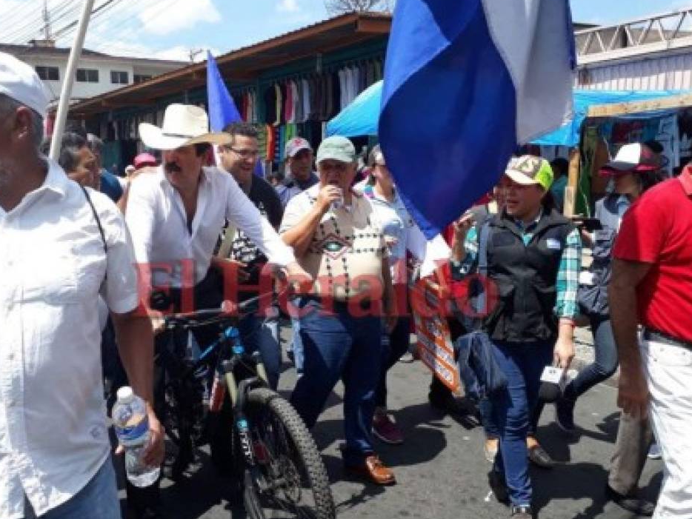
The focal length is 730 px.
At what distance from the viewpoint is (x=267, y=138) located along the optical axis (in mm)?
13191

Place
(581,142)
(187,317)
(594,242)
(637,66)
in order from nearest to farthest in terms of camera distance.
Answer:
(187,317)
(594,242)
(581,142)
(637,66)

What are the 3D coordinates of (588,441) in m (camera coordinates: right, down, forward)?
(1.57, 1.18, 4.75)

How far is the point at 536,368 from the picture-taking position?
3679 mm

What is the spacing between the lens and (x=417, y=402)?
5.60 metres

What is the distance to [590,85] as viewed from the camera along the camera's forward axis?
12452 millimetres

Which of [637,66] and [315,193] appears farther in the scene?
[637,66]

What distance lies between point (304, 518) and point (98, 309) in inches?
63.4

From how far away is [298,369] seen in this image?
4085mm

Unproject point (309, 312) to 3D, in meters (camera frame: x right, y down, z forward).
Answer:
(-0.20, 0.28, 3.92)

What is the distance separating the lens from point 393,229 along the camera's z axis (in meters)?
4.69

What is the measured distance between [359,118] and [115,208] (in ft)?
20.1

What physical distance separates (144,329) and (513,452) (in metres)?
2.13

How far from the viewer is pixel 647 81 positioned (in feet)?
37.9

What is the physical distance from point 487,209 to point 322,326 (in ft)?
4.01

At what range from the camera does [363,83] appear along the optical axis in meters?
11.3

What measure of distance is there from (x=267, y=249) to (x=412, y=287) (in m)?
1.68

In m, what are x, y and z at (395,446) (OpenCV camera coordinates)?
(0.32, 1.21, 4.71)

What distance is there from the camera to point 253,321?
3.72 meters

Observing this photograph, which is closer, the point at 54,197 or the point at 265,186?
the point at 54,197

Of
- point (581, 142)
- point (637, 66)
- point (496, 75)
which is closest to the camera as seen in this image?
point (496, 75)

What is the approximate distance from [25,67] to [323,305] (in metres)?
2.25

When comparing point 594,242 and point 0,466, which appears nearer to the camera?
point 0,466
